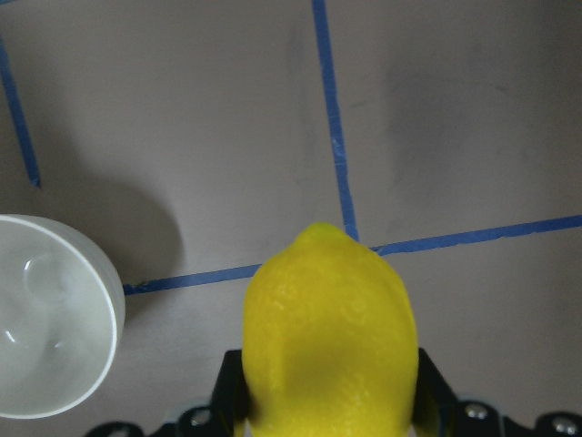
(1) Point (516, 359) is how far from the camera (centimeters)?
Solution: The depth at point (516, 359) is 37.6 centimeters.
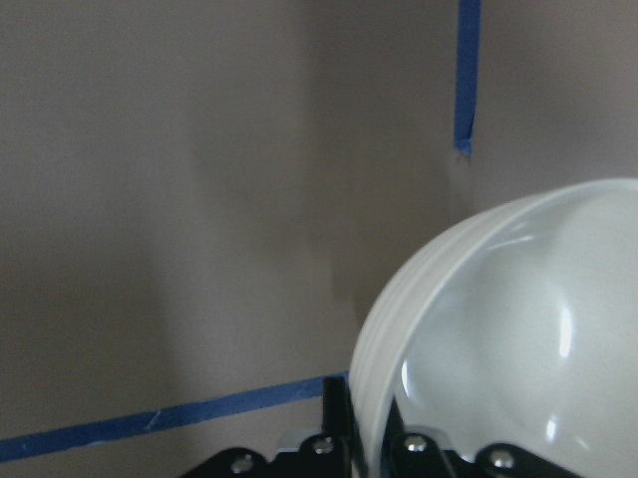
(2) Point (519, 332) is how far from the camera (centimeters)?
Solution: The depth at point (519, 332) is 19.1 centimeters.
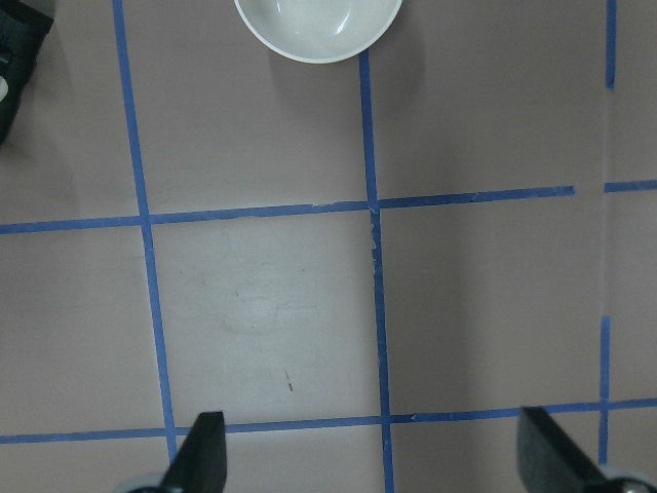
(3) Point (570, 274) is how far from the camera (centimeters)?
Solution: The depth at point (570, 274) is 50.0 centimeters.
